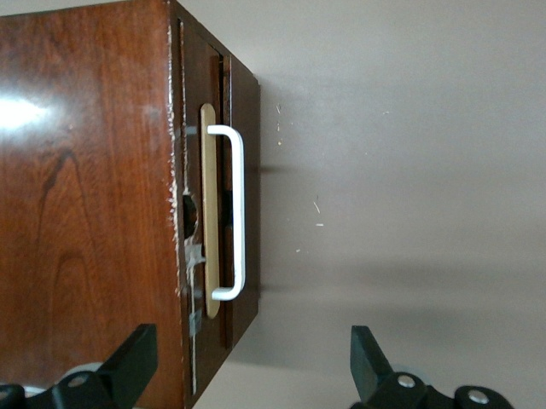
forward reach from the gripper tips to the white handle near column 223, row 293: 14.9 cm
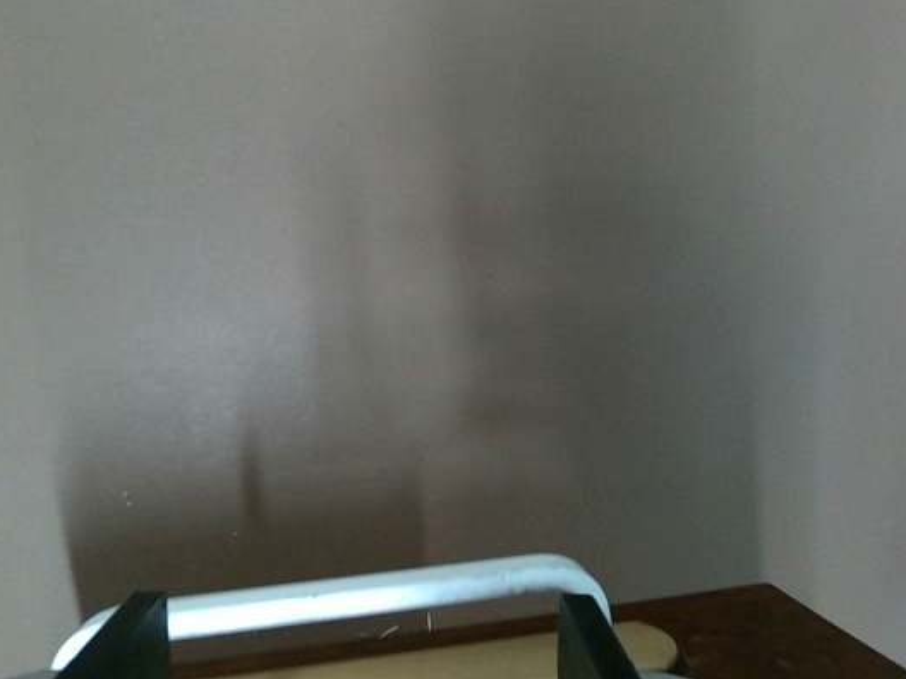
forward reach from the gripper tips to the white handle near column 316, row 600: 3.3 cm
